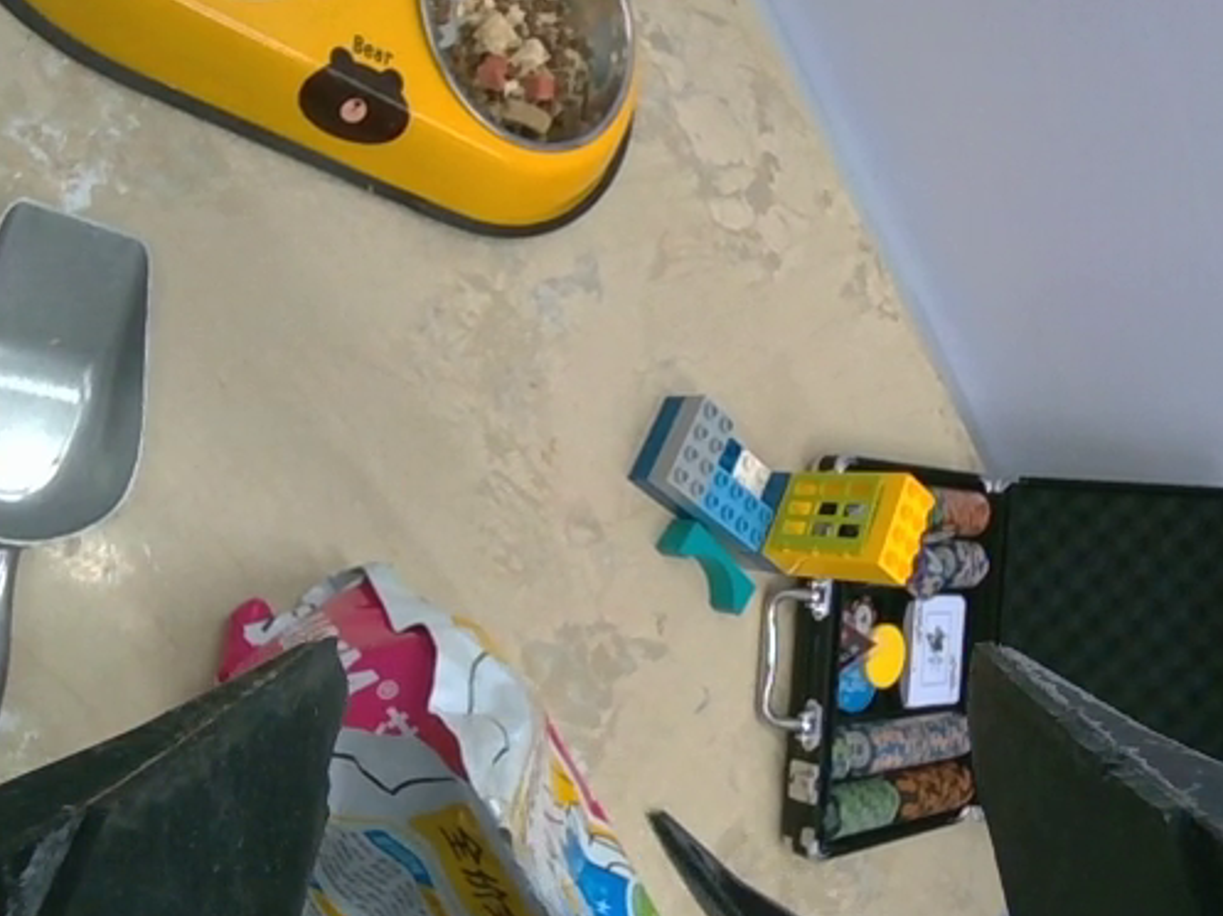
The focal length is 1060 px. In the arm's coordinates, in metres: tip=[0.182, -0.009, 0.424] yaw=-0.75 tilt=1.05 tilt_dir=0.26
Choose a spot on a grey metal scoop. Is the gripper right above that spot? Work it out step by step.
Grey metal scoop: at (25, 434)
Where the gripper would land: (41, 536)
Error right in the picture ≈ 0.000 m
Error up in the picture ≈ 0.042 m
Picture right, in the arm's axes = (cos(yaw), sin(yaw)) = (cos(-0.75), sin(-0.75)) = (0.732, -0.682)
Picture up, in the arm's axes = (-sin(yaw), cos(yaw)) = (0.682, 0.732)
Move = error right * picture right + error up * picture up = 0.000 * (0.732, -0.682) + 0.042 * (0.682, 0.732) = (0.029, 0.031) m
Target = tip + move = (0.182, -0.009) + (0.029, 0.031) = (0.211, 0.022) m
Distance to move = sqrt(0.029^2 + 0.031^2) = 0.042 m
Lined up (within 0.02 m)? 0.042 >= 0.02, so no
